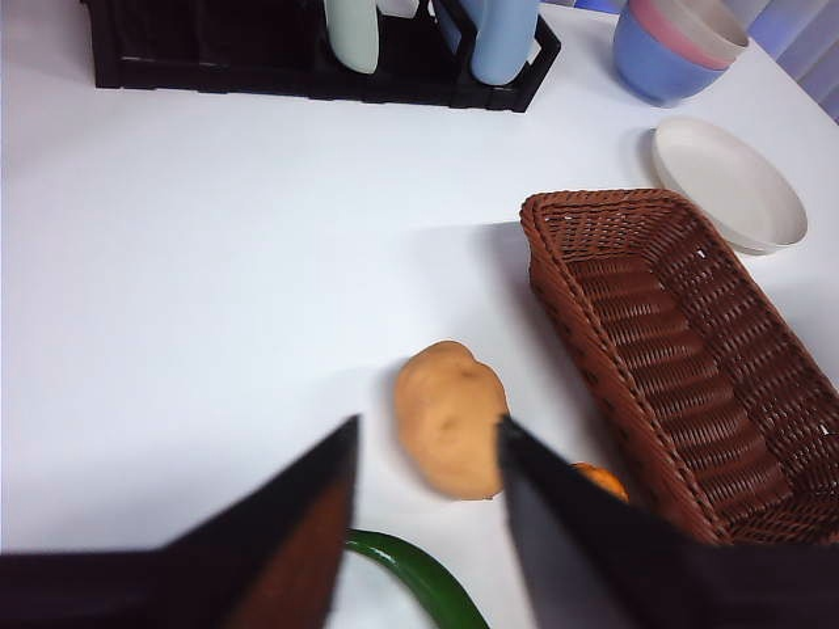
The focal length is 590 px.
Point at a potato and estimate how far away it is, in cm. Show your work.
Location: (448, 416)
Opposite edges: (450, 341), (450, 498)
Apparent size = 498 − 341 = 157 px
Physical size ≈ 8.9 cm
Distance = focal length × physical size ÷ apparent size = 590 × 8.9 ÷ 157 = 33.4 cm
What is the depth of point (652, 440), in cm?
33.3
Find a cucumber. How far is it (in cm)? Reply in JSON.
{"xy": [420, 575], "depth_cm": 30.8}
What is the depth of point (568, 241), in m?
0.478
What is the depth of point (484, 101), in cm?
60.0
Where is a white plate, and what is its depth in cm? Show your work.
Location: (729, 180)
Opposite edges: (659, 124), (795, 243)
Apparent size = √((795 − 659)² + (243 − 124)²) = 181 px
Physical size ≈ 19.5 cm
Distance = focal length × physical size ÷ apparent size = 590 × 19.5 ÷ 181 = 63.6 cm
